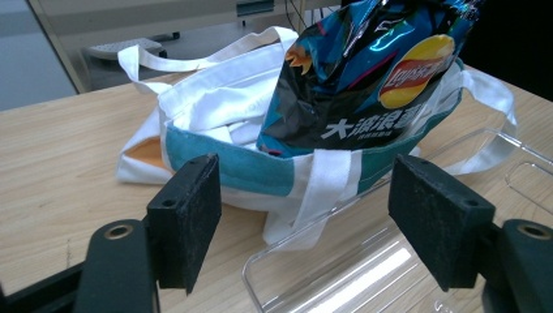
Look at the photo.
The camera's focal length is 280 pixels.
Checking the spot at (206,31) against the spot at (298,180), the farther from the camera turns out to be the spot at (206,31).
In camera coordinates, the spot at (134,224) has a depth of 6.8 centimetres.
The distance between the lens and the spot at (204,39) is 198.1 centimetres.
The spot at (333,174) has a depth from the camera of 17.1 centimetres.
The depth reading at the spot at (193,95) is 31.9 centimetres.
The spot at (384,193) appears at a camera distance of 29.4 centimetres.
